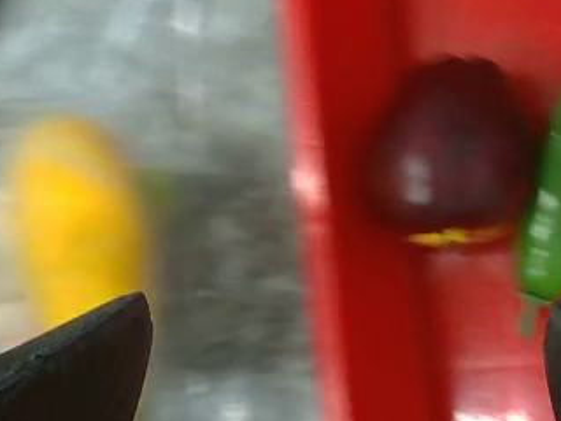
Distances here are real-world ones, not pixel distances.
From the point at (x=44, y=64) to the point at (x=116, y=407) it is 39 cm.
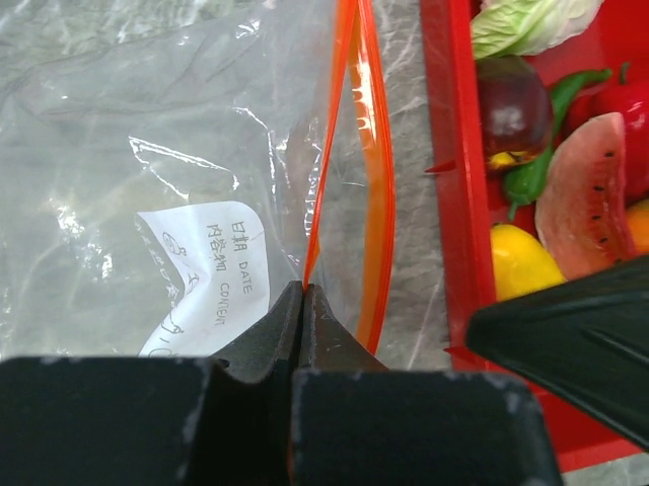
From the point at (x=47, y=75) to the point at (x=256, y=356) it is 29 cm.
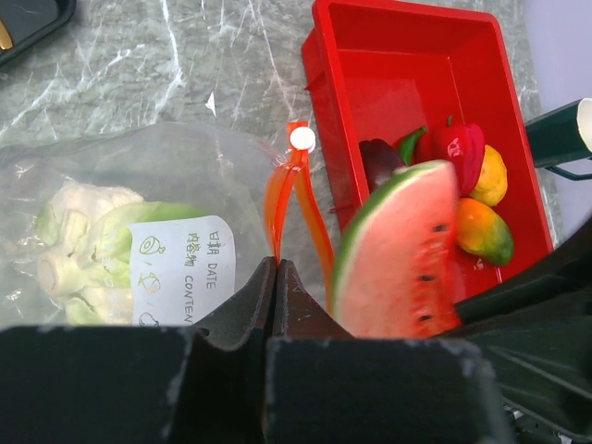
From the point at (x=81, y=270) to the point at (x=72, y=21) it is 24 cm.
